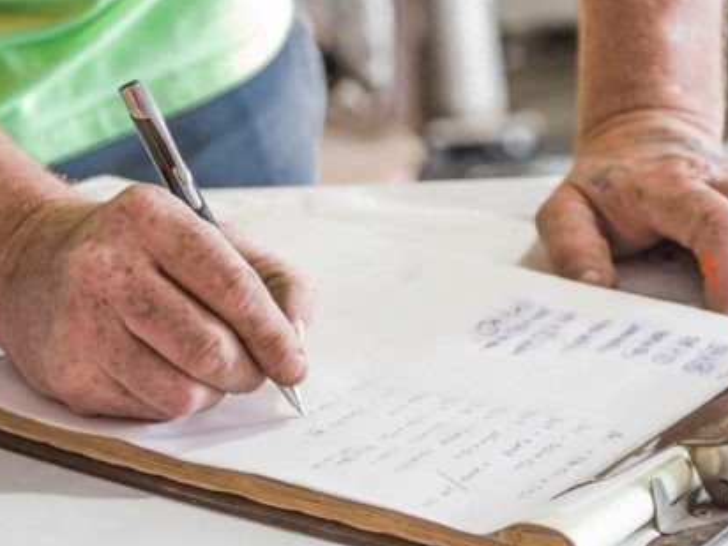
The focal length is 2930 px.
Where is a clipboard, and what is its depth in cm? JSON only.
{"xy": [721, 444], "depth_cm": 89.3}
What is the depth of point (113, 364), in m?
0.944
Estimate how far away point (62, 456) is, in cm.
95.2
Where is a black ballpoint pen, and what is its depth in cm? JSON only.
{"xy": [174, 170], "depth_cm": 100.0}
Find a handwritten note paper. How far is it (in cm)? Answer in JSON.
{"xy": [396, 379], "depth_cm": 97.3}
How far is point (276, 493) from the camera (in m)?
0.910
